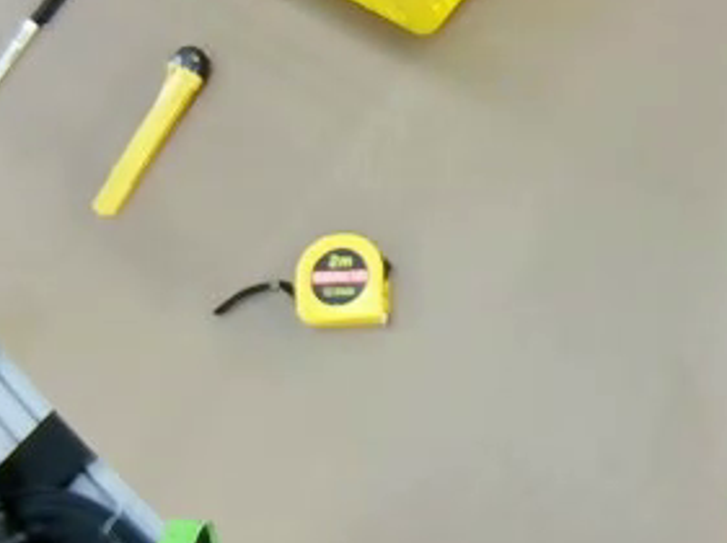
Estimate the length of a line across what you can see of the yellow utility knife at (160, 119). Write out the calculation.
Physical span ≈ 14.1 cm
Opposite edges: (108, 216), (199, 51)
Apparent span = √((199 − 108)² + (216 − 51)²) = 188 px
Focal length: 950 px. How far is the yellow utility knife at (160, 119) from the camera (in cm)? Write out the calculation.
Distance = focal length × physical span / apparent span = 950 × 14.1 / 188 = 71.2 cm
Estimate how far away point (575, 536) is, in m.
0.532
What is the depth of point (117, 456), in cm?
60.8
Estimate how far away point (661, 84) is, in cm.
61.0
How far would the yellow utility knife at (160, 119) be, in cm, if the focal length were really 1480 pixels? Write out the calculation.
Distance = focal length × physical span / apparent span = 1480 × 14.1 / 188 = 111.0 cm
